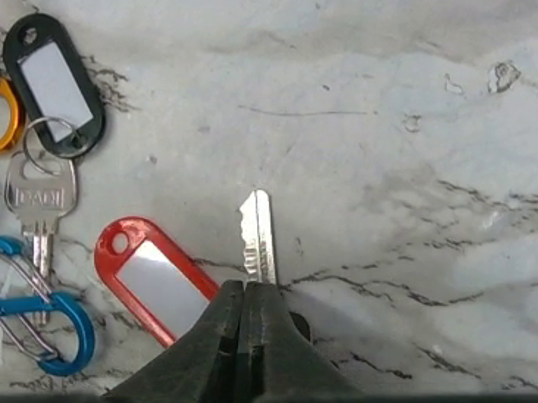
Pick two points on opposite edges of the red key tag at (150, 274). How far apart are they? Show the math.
Actual span ≈ 2.2 cm
Endpoints: (123, 302), (177, 247)
Apparent span = sqrt((177 - 123)^2 + (302 - 247)^2) = 77 px
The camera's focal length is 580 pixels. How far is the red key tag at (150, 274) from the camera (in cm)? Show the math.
Depth = focal length * actual span / apparent span = 580 * 2.2 / 77 = 16.6 cm
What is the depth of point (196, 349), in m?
0.097
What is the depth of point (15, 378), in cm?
17.5
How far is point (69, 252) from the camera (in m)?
0.172
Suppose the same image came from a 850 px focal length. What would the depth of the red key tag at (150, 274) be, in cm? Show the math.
Depth = focal length * actual span / apparent span = 850 * 2.2 / 77 = 24.3 cm
